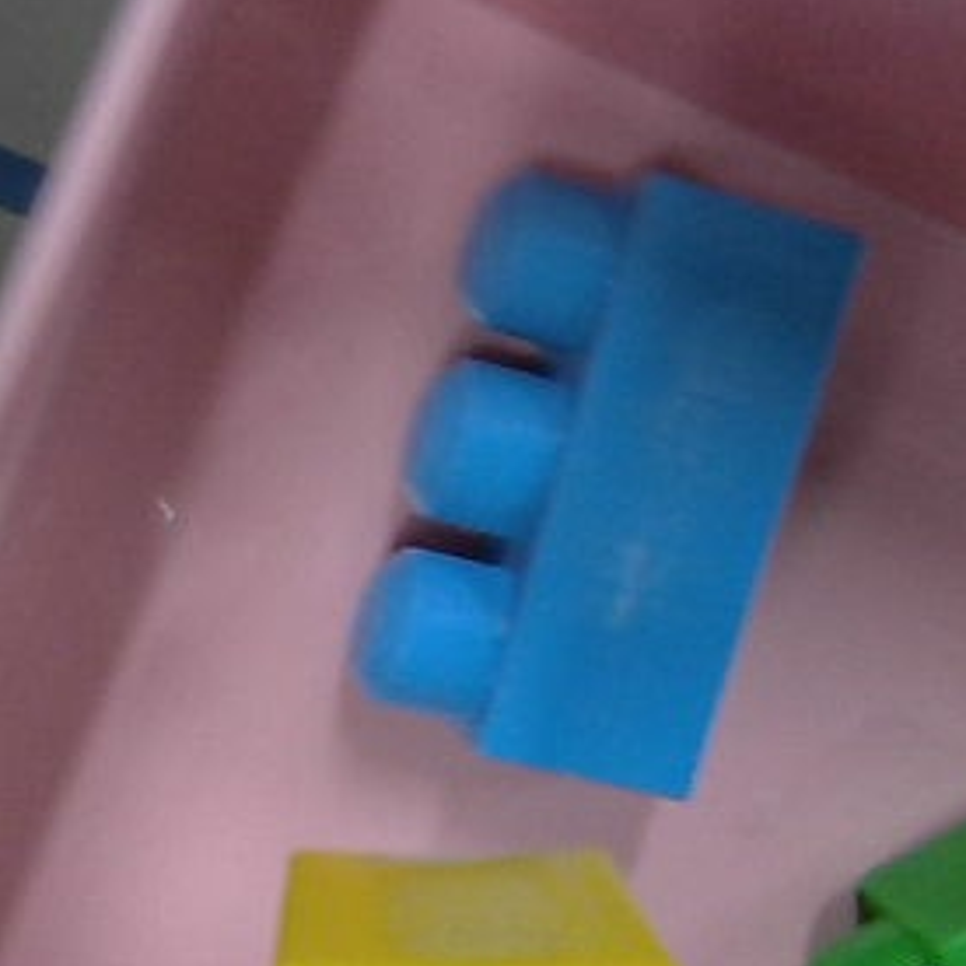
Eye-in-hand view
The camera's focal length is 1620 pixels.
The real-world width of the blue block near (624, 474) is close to 60 millimeters.
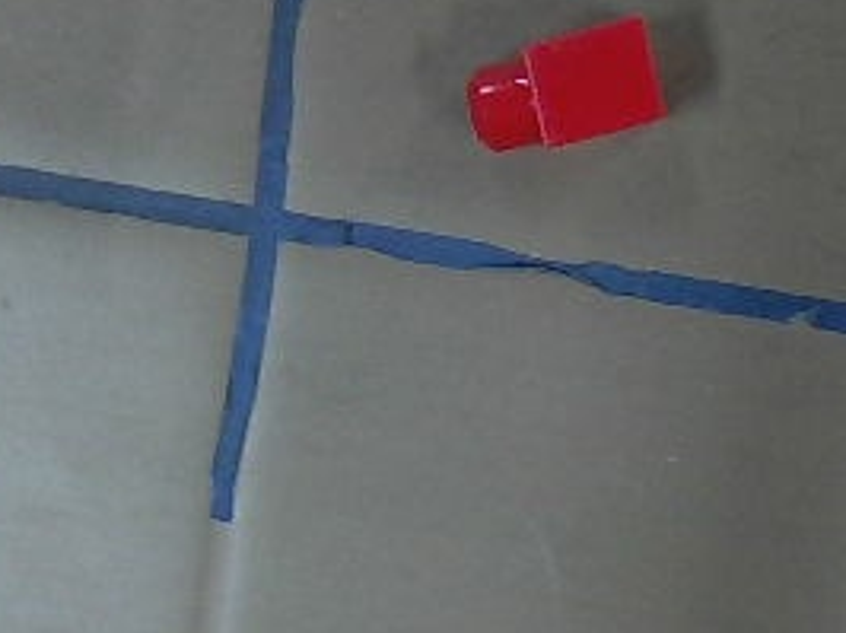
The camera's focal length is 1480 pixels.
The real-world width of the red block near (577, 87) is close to 30 millimeters.
